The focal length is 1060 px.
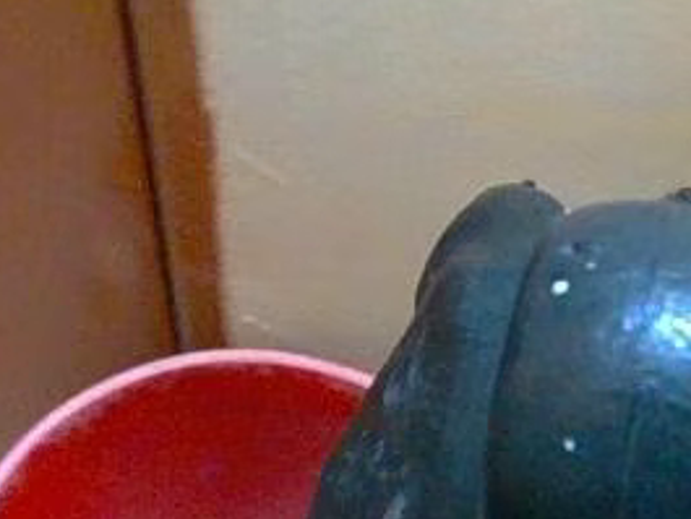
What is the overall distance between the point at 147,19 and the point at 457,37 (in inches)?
6.43

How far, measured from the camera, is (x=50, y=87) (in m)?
0.609

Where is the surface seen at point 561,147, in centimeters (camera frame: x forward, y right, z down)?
(60.7, 12.6, -6.6)

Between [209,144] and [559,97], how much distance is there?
8.05 inches

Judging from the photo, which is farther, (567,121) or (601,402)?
(567,121)

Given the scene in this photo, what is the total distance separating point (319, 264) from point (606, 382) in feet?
2.106

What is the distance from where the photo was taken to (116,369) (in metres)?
0.790

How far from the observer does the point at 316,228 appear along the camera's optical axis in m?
0.675

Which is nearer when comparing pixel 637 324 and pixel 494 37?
pixel 637 324

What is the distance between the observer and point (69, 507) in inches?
27.81

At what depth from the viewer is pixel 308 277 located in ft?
2.328

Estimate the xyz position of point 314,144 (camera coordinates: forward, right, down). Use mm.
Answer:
(624, -18, -68)

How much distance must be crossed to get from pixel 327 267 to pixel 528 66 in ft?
0.669

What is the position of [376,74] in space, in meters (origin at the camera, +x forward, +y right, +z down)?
(0.584, 0.017, -0.103)

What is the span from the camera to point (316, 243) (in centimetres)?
68.5

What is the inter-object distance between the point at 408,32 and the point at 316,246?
0.176 meters

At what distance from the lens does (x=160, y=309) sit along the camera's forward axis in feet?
2.436

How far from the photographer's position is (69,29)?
58.1 cm

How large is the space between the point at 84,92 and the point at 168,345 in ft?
0.719

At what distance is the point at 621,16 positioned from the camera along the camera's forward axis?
21.29 inches

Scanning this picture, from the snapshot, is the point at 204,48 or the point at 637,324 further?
the point at 204,48
